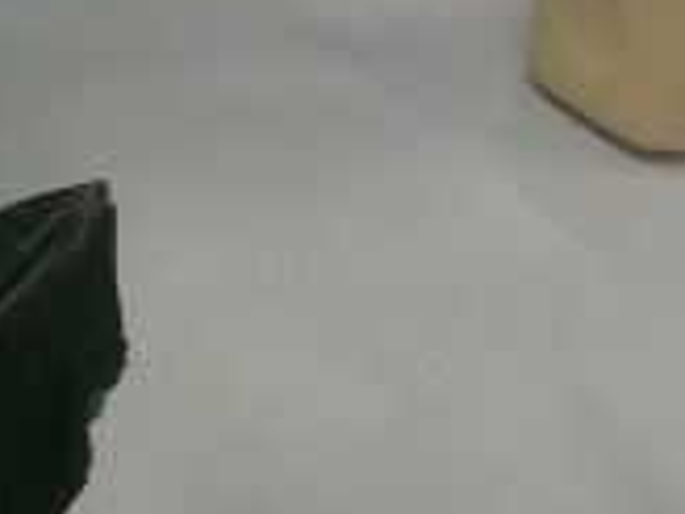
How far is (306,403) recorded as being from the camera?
0.239 metres

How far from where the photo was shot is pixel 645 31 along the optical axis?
0.282 metres

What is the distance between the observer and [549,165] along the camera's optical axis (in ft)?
1.026

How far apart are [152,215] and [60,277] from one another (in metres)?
0.217

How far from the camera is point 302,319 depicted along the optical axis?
0.260m

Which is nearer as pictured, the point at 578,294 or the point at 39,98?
the point at 578,294

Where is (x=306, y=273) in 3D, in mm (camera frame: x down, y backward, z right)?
(5, -275, -10)

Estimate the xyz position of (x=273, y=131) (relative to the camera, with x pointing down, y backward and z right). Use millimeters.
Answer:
(-46, -329, -25)

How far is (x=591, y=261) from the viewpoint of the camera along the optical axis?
0.277 meters

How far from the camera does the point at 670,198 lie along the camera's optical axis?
299 mm

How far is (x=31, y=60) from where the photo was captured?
0.366 m

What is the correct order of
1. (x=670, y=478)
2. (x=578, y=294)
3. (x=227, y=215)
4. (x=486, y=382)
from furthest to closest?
1. (x=227, y=215)
2. (x=578, y=294)
3. (x=486, y=382)
4. (x=670, y=478)

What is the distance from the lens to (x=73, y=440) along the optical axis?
0.085 meters

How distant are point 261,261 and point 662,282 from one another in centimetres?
12.1

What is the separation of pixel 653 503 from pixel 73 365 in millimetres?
171

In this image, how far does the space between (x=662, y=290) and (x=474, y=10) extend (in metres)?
0.181

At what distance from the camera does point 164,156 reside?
0.319m

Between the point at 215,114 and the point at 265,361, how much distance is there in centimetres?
12.2

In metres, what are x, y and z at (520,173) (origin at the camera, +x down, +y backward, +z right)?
(-0.029, -0.309, 0.061)

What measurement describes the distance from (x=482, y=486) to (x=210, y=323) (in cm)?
8.8

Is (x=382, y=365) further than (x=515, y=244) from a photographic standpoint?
No

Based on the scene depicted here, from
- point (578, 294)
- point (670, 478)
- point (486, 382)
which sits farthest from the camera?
point (578, 294)

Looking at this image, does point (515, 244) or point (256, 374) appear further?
point (515, 244)
